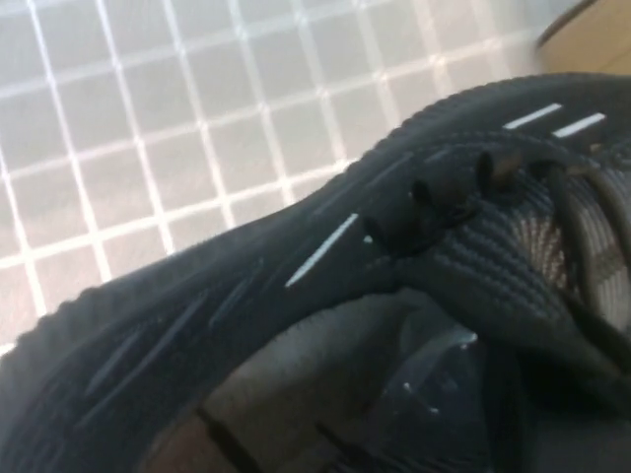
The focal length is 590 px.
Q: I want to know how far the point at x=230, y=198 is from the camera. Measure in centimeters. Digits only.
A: 36.6
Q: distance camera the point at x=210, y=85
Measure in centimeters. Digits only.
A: 37.0
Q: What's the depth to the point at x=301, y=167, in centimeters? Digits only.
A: 37.3
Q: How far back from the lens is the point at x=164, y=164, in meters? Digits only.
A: 0.362
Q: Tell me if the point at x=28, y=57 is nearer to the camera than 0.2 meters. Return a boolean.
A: false
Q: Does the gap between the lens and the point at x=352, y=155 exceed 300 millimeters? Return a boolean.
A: true
